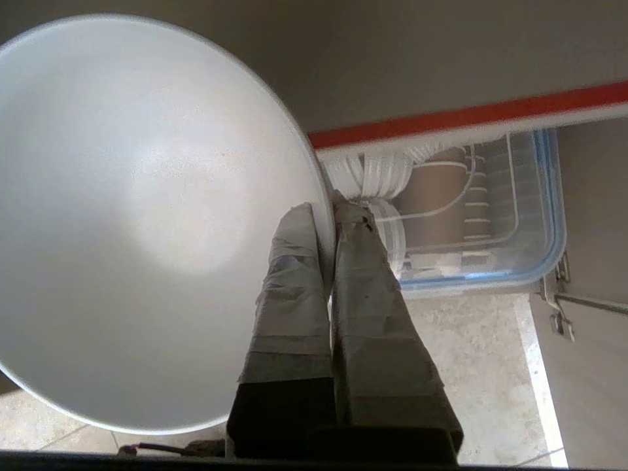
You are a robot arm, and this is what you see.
- distance from the spot at pixel x=509, y=301 to the dish at x=118, y=215: 61.8 centimeters
- the dish at x=118, y=215 distance to camera: 16.2 centimeters
- depth of the spot at pixel x=223, y=372: 14.0 centimeters
- depth of the spot at pixel x=156, y=318: 15.7 centimeters
